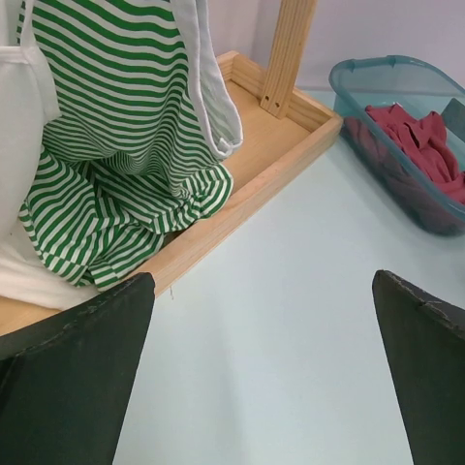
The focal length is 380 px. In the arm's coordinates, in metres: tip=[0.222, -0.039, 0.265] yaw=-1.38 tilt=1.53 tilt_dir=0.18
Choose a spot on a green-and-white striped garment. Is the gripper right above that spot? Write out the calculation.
Green-and-white striped garment: pixel (131, 171)
Where the gripper would land: (216, 418)
Gap right in the picture ≈ -0.101 m
Gap up in the picture ≈ 0.183 m
Picture right, in the arm's axes = (cos(yaw), sin(yaw)) = (cos(-1.38), sin(-1.38)) = (0.190, -0.982)
Picture up, in the arm's axes = (-sin(yaw), cos(yaw)) = (0.982, 0.190)
Move = gap right × picture right + gap up × picture up = -0.101 × (0.190, -0.982) + 0.183 × (0.982, 0.190) = (0.161, 0.134) m
Goal = tip + move = (0.222, -0.039) + (0.161, 0.134) = (0.383, 0.095) m
Length of the move = √(0.161² + 0.134²) = 0.209 m
Lined up (within 0.02 m)? 0.209 ≥ 0.02, so no
